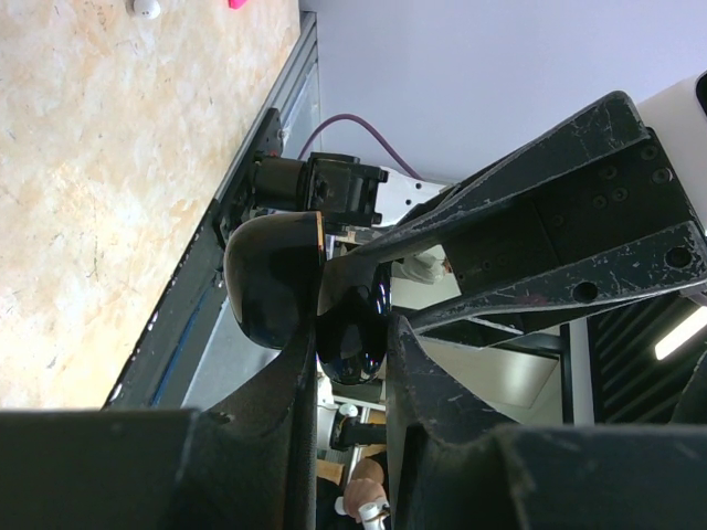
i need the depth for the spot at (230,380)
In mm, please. Around 621 mm.
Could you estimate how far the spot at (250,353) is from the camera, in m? Maybe 0.692 m.
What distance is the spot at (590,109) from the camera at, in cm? The camera is 17.9 cm from the spot at (590,109).
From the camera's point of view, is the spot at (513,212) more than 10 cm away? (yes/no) yes
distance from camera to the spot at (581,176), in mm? Its depth is about 192 mm.
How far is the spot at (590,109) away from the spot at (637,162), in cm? roughly 2.8 cm
